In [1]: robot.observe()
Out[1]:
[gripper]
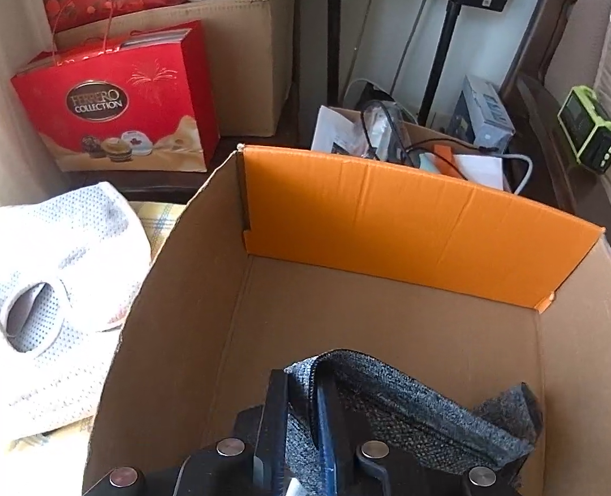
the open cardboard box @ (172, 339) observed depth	14.9 centimeters
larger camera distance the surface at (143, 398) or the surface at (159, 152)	The surface at (159, 152)
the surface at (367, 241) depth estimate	21.4 centimeters
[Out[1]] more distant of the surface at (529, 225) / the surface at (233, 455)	The surface at (529, 225)
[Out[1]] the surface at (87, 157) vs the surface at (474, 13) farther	The surface at (474, 13)
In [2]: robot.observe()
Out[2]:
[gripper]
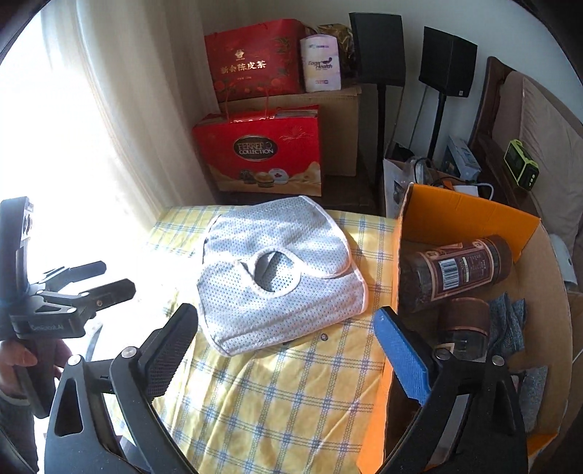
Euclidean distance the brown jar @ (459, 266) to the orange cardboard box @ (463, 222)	8.0 centimeters
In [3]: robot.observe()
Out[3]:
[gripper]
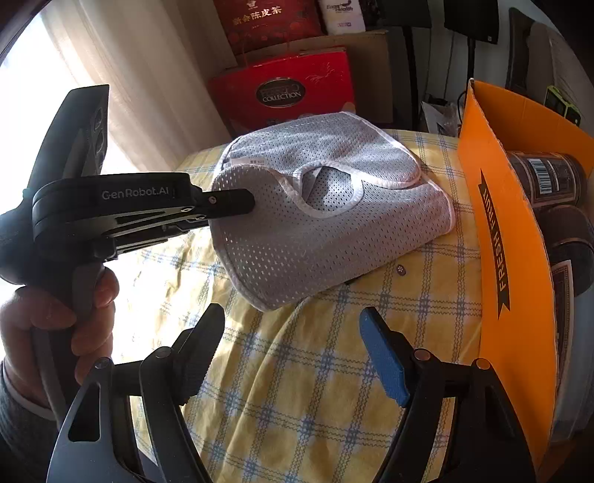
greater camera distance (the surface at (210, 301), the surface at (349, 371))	The surface at (210, 301)
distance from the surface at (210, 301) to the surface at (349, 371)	12.1 centimeters
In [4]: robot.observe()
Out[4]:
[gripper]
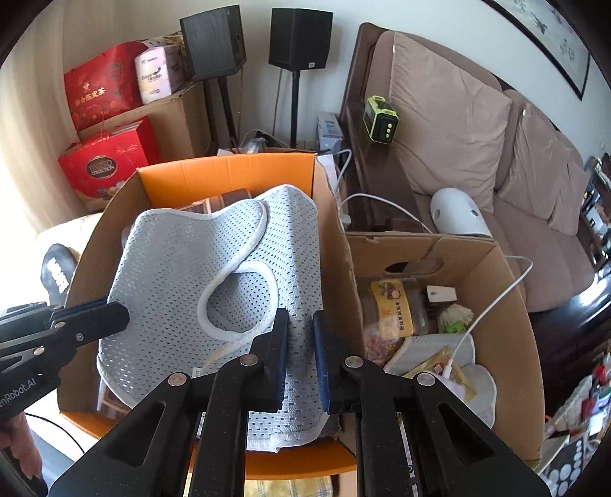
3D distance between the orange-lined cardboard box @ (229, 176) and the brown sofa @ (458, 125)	73.0 centimeters
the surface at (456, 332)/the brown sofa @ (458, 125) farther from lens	The brown sofa @ (458, 125)
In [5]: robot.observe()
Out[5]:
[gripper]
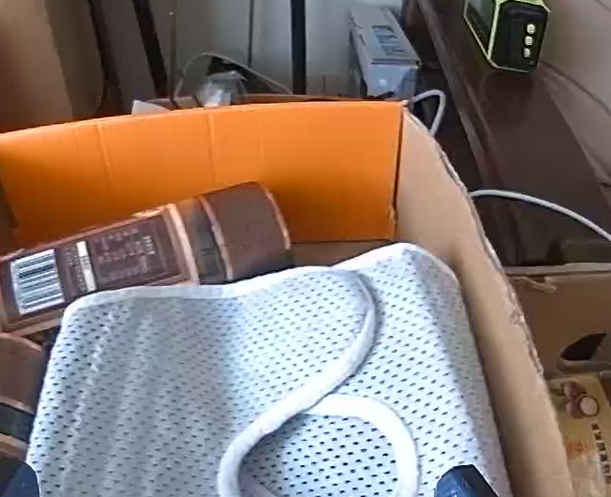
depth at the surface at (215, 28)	94.5 centimeters
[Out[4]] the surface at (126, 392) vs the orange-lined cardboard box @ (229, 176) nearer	The surface at (126, 392)
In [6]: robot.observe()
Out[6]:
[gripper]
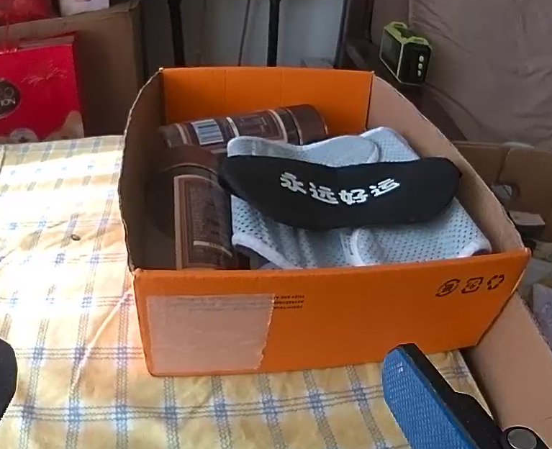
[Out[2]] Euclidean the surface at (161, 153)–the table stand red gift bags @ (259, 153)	23.9 centimeters
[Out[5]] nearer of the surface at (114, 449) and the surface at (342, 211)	The surface at (114, 449)
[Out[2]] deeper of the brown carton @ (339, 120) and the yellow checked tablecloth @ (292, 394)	The brown carton
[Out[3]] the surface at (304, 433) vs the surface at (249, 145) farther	The surface at (249, 145)
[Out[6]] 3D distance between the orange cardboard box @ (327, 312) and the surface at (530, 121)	93.4 centimeters
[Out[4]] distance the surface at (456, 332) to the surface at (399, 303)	10.7 centimeters
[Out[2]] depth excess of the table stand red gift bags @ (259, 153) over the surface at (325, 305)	30.6 centimeters
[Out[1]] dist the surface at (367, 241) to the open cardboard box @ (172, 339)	12.8 centimeters
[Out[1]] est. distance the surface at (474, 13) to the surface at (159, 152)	75.0 centimeters
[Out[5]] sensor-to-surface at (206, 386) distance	22.9 centimeters
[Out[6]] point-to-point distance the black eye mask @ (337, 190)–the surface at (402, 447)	18.7 centimeters
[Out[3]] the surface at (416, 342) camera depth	12.3 centimeters
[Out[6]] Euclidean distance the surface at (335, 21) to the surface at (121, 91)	64.6 centimeters
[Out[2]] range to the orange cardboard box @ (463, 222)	21.8 centimeters
